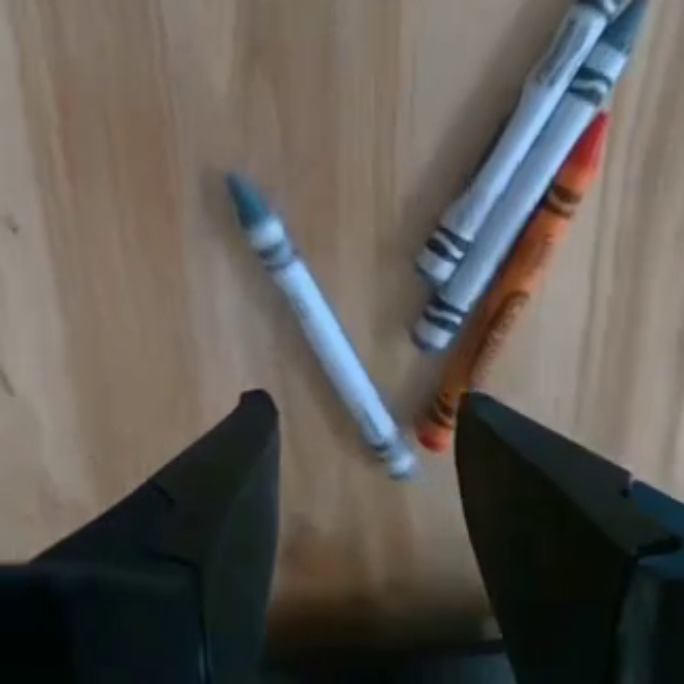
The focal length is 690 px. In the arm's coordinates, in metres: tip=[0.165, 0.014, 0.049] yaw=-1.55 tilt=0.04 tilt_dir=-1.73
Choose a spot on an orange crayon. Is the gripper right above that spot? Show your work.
Orange crayon: at (533, 252)
Where the gripper would land: (344, 287)
Gap right in the picture ≈ 0.044 m
Gap up in the picture ≈ 0.010 m
Picture right, in the arm's axes = (cos(yaw), sin(yaw)) = (cos(-1.55), sin(-1.55)) = (0.021, -1.000)
Picture up, in the arm's axes = (-sin(yaw), cos(yaw)) = (1.000, 0.021)
Move = gap right · picture right + gap up · picture up = 0.044 · (0.021, -1.000) + 0.010 · (1.000, 0.021) = (0.011, -0.044) m
New position = tip + move = (0.165, 0.014) + (0.011, -0.044) = (0.176, -0.030) m
Length of the move = √(0.011² + (-0.044)²) = 0.045 m
Lined up (within 0.02 m)? 0.045 ≥ 0.02, so no
